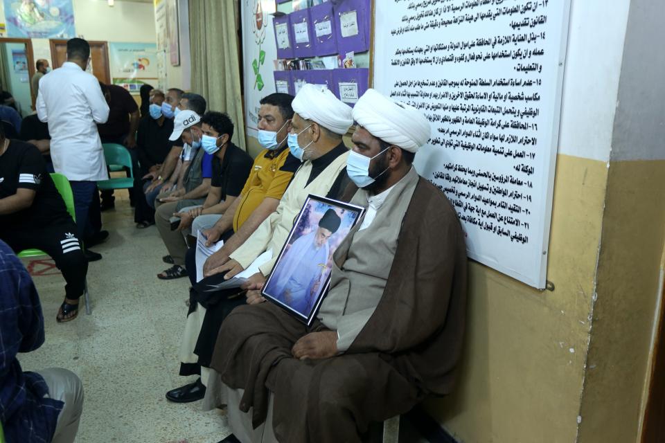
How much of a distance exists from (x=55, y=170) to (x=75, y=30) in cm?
738

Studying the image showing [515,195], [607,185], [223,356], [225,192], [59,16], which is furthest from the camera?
[59,16]

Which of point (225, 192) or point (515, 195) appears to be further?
point (225, 192)

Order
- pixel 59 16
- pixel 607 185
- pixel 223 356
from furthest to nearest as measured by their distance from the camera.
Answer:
pixel 59 16
pixel 223 356
pixel 607 185

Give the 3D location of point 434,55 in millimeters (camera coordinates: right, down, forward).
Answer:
(375, -612, 1950)

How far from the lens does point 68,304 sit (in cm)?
325

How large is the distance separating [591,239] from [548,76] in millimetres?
455

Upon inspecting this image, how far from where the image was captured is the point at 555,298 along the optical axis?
1.52 m

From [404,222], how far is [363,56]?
1147 millimetres

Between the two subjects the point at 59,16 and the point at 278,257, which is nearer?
the point at 278,257

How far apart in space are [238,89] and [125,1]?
7756mm

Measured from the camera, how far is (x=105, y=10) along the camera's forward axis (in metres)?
10.5

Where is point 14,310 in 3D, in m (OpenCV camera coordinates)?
(-0.77, 0.22, 1.29)

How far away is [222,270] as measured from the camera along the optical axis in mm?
2504

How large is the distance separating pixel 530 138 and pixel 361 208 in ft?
2.10

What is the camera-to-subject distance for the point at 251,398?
5.88 feet

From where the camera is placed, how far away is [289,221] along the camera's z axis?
8.07 feet

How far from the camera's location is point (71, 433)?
1671mm

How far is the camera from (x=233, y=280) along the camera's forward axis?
2.30 m

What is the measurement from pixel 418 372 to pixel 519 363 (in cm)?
32

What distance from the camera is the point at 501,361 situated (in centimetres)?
176

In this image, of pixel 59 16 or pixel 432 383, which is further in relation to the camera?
pixel 59 16

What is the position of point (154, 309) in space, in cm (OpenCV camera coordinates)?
(-114, 57, 342)
